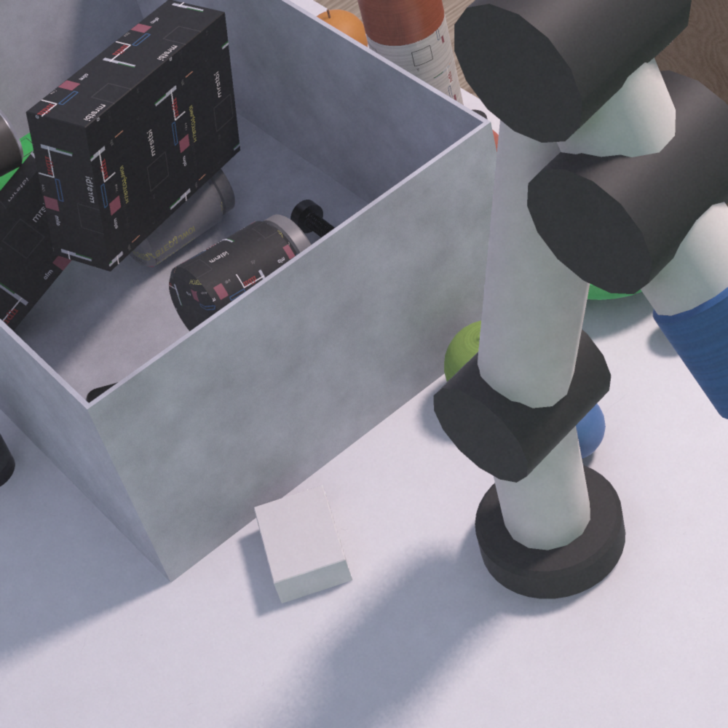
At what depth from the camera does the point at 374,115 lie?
158.1 cm

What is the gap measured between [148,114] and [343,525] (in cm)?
39.7

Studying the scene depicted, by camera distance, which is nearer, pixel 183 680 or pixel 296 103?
pixel 183 680

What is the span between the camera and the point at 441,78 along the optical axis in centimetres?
166.4

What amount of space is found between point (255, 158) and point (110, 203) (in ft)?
0.987

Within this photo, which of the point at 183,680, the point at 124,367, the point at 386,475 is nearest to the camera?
the point at 183,680

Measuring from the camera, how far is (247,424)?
1417 mm

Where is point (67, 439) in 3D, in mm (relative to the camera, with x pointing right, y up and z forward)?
(-241, -61, 1439)

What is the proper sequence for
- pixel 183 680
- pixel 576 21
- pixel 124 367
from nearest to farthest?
pixel 576 21 → pixel 183 680 → pixel 124 367

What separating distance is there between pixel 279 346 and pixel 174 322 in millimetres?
286

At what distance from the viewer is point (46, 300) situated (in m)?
1.714

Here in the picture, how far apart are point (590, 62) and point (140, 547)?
70.7cm

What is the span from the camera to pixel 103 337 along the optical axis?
5.454ft

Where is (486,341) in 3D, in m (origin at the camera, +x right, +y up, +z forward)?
(0.083, 0.015, 1.194)

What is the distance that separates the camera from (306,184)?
1.751 metres

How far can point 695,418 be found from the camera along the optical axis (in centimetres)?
145.8

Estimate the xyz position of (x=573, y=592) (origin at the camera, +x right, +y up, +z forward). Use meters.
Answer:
(0.161, -0.176, 1.360)

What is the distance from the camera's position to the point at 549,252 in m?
1.074

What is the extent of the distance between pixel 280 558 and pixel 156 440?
0.470 feet

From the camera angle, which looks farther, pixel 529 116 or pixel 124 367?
pixel 124 367

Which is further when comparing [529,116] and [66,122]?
[66,122]

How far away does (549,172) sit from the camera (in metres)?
0.973

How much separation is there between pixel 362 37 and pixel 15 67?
1.181 feet
